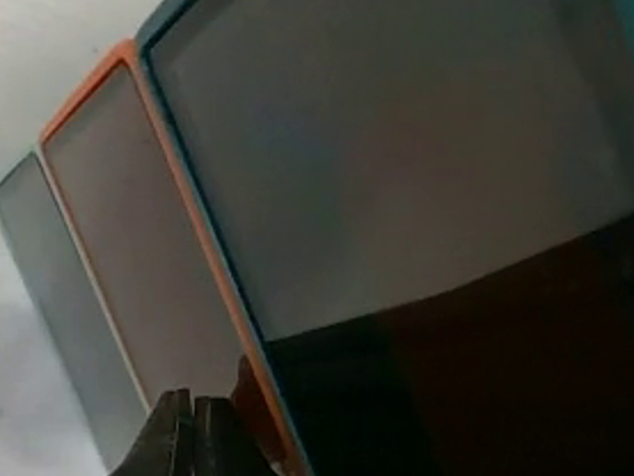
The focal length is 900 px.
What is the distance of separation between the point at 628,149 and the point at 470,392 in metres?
0.034

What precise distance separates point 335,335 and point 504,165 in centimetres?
3.8

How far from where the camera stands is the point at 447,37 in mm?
72

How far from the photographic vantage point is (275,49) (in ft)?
0.303

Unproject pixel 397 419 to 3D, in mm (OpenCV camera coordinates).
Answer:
(9, 20, 101)

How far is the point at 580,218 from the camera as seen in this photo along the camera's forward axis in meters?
0.069

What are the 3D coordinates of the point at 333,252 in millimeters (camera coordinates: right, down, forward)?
(2, 2, 99)

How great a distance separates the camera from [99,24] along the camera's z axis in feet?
0.928

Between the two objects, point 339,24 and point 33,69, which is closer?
point 339,24

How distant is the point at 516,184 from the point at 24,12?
23.4 centimetres

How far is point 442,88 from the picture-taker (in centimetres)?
7.5

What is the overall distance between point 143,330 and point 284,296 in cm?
5.9

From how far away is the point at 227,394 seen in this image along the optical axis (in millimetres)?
137

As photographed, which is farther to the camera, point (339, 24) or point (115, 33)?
point (115, 33)

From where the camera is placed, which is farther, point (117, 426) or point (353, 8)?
point (117, 426)

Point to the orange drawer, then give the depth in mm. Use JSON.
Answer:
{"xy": [149, 234], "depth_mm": 141}

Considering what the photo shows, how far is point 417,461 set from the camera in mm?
101

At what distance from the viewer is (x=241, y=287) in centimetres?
12.0
